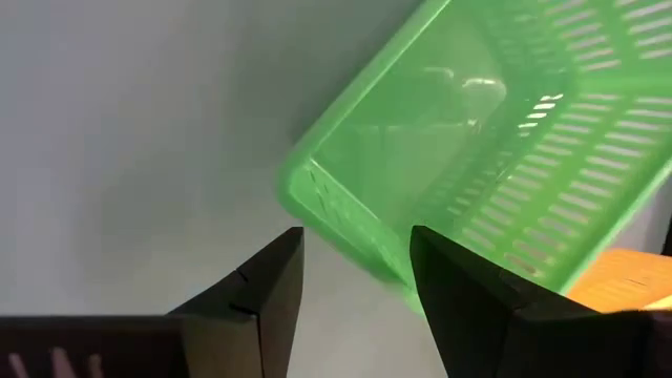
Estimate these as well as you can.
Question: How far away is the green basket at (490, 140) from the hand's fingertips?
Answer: 0.108 m

